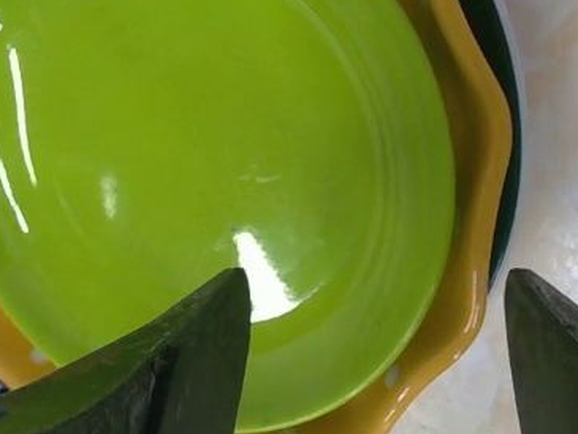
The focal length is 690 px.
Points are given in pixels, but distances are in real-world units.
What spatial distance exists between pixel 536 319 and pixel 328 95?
78 millimetres

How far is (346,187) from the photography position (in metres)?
0.171

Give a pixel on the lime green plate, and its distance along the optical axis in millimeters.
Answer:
[184, 119], 190 millimeters

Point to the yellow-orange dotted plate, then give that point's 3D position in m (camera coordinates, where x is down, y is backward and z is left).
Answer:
[469, 167], at (-0.011, -0.154, -0.042)

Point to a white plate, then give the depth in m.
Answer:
[507,40], 0.154 m

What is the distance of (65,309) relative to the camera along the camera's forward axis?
0.711 ft

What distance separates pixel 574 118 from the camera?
0.176m

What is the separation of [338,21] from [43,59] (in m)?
0.090

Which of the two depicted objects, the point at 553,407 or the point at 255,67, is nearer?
the point at 553,407

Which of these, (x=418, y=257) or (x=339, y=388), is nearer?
(x=418, y=257)

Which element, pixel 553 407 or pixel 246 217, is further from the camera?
pixel 246 217

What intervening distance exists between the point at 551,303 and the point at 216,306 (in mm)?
57

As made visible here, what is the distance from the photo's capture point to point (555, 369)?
3.90 inches

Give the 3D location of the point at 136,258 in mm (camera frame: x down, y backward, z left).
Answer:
(12, -211, 43)

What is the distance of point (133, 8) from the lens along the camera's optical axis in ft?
0.602

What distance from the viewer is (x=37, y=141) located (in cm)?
20.8

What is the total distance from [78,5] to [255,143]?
2.34 inches

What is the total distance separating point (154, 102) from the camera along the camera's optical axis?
7.57 inches

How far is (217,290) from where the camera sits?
128 mm

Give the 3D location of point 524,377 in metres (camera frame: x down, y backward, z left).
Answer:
(0.030, -0.122, -0.043)
